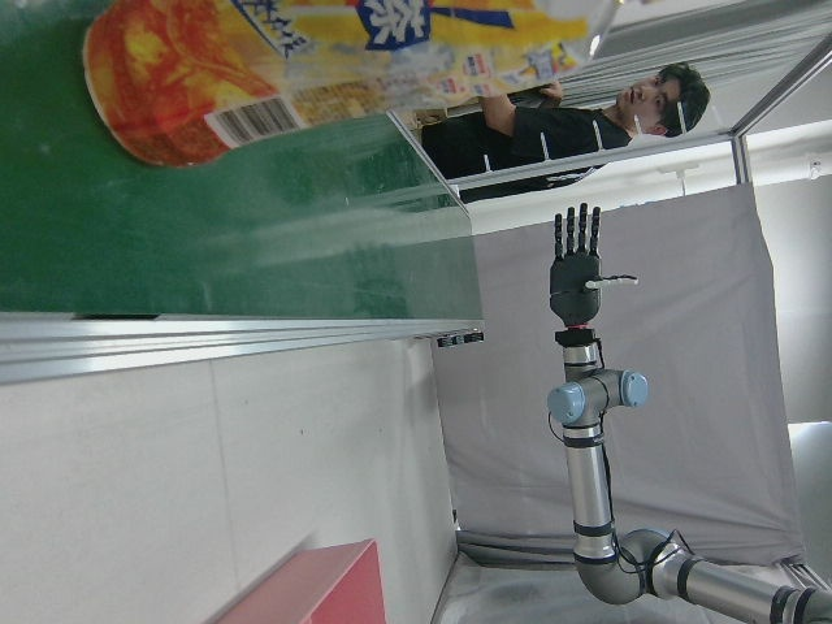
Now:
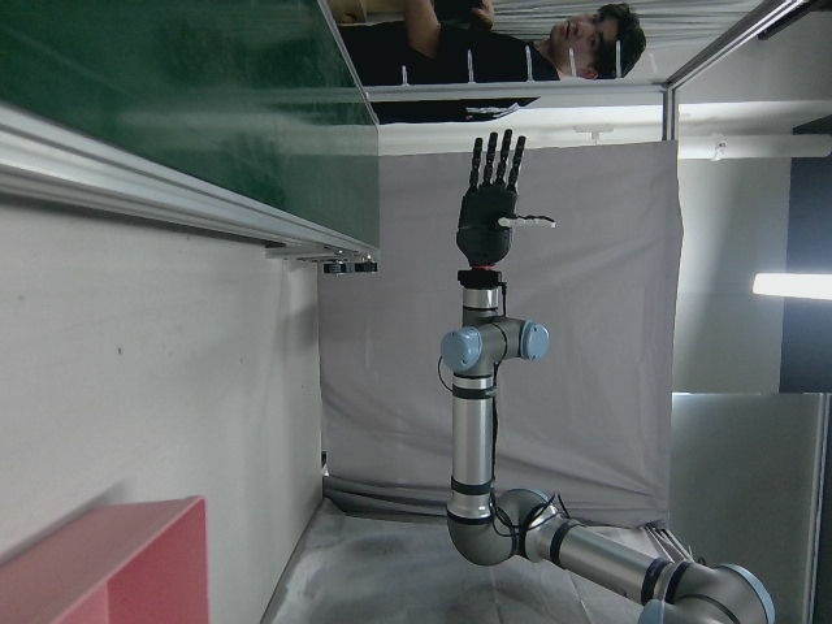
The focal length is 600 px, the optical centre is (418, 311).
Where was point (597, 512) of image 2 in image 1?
[728, 551]
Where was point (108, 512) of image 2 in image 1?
[309, 554]
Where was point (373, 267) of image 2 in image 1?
[480, 336]
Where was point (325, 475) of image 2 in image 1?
[458, 530]
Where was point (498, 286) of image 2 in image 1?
[593, 342]
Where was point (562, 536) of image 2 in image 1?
[687, 571]
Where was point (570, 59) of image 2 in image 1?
[636, 124]
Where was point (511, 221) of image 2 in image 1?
[597, 283]
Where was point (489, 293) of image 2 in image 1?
[586, 349]
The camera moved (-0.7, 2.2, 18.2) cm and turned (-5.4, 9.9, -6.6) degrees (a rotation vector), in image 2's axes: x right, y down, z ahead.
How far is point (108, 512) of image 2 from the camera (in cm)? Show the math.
In image 1: (309, 554)
Lens distortion: small
With the camera's turn undone = (309, 554) rotated by (5.4, -9.9, 6.6) degrees = (178, 481)
Shift in x = 178 - 108 = 70 px
Pixels from centre = 178 - 418 = -240 px
Depth = (focal length * move right - pixels from centre * move ahead) / shift = (600 * (-0.7) - (-240) * 18.2) / 70 = (-420 - (-4368)) / 70 = 3948 / 70 = 56.4 cm
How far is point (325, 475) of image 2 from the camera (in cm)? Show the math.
In image 1: (458, 530)
Lens distortion: small
With the camera's turn undone = (458, 530) rotated by (5.4, -9.9, 6.6) degrees = (333, 466)
Shift in y = 466 - 475 = -9 px, too small to triangulate
Estimated depth ≈ 168.3 cm
